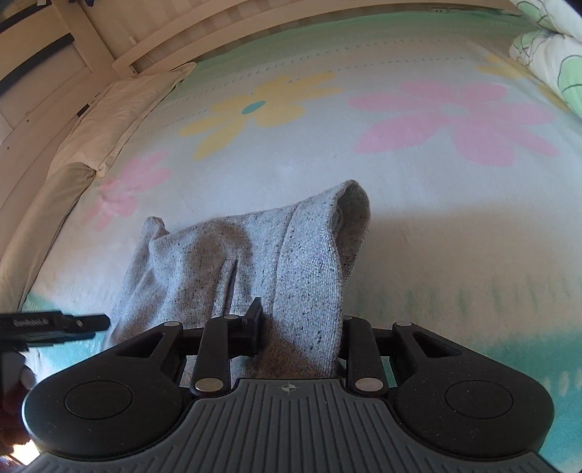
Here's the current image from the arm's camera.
> Does pixel 171,344 appear deeper in the image than pixel 347,136? True or false?
False.
> How far into the scene is pixel 407,164, counting from the camera? Measure in m. Leave out the unit.
0.280
> At which pixel can you see a cream pillow, and how far away, in m? Not visible? Then just say "can't see it".
120,109, 0.778 metres
